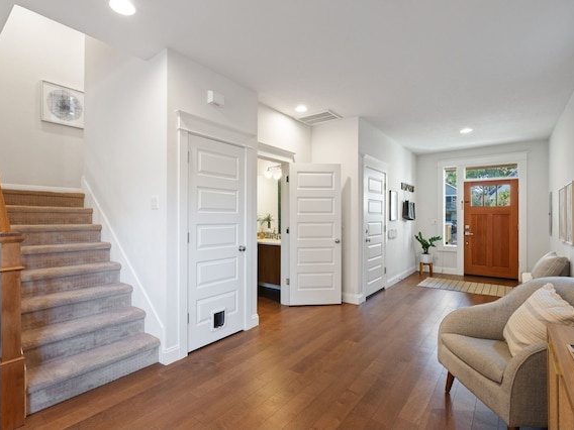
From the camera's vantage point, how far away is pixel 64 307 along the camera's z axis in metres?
2.48

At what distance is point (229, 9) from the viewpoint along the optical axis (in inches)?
85.3

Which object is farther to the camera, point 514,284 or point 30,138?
point 514,284

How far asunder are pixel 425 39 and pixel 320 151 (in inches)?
96.9

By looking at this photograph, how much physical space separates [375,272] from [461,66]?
3.17 meters

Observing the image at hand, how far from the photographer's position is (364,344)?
315 centimetres

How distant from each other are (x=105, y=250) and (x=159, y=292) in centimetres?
96

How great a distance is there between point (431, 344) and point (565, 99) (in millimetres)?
3349

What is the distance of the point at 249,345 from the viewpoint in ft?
10.0

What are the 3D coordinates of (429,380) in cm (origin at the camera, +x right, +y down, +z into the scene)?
(111, 128, 251)

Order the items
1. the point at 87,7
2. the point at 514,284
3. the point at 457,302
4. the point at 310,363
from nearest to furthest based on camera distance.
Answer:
the point at 87,7 < the point at 310,363 < the point at 457,302 < the point at 514,284

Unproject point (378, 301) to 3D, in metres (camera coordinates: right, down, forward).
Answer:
(1.35, 1.28, 4.75)

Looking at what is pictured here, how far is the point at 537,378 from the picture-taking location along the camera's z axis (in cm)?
167

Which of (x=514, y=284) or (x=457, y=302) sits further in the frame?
(x=514, y=284)

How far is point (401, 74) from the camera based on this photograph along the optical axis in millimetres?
3220

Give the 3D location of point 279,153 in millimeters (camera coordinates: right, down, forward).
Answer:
(-110, -835, 4316)

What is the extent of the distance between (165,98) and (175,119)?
19cm

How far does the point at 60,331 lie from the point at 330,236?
10.7 feet

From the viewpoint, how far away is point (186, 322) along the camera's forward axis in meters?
2.81

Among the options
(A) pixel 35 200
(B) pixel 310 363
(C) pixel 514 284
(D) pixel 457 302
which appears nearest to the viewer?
(B) pixel 310 363

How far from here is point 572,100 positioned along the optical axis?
3.74 metres

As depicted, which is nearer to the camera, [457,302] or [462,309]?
[462,309]

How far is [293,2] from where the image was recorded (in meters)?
2.11
